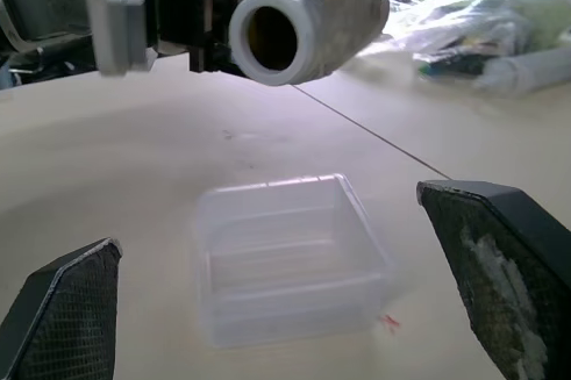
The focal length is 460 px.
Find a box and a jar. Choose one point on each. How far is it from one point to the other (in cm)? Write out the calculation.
Box: at (290, 263), depth: about 28.9 cm
Jar: at (307, 26), depth: about 20.2 cm
Offset across the image: about 11.5 cm
Depth offset = 28.9 - 20.2 = 8.7 cm
Distance = sqrt(offset across the image^2 + depth offset^2) = sqrt(11.5^2 + 8.7^2) = 14.4 cm
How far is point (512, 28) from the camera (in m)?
0.488
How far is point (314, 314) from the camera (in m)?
0.251
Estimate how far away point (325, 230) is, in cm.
31.5
